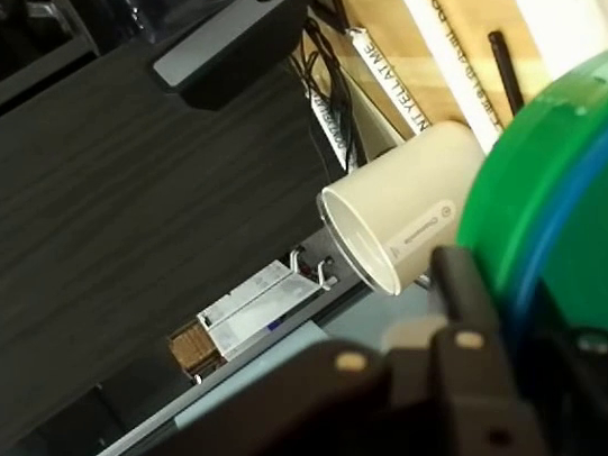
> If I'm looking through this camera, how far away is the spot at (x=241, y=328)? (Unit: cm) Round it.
About 368 cm.
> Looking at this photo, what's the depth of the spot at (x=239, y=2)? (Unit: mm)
683 mm from the camera.
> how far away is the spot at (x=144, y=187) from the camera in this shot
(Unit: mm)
Close to 1012 mm.
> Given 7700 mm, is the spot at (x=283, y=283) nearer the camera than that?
Yes.
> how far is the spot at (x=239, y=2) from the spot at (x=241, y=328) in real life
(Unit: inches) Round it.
Around 121 in, point to point.
